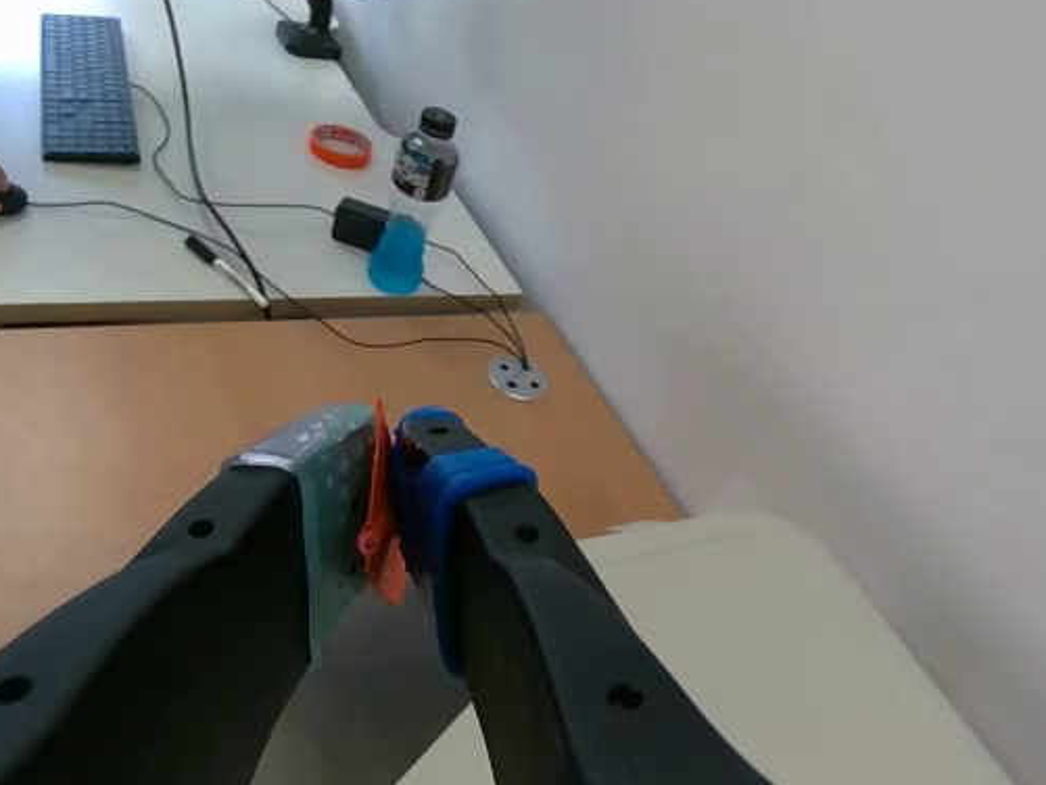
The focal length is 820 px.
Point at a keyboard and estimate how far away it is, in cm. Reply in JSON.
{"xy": [92, 88], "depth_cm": 108.8}
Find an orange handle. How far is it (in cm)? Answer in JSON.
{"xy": [381, 510], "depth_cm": 12.5}
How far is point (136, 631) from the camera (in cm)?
7.1
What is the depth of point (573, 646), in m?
0.071
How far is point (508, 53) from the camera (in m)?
1.083
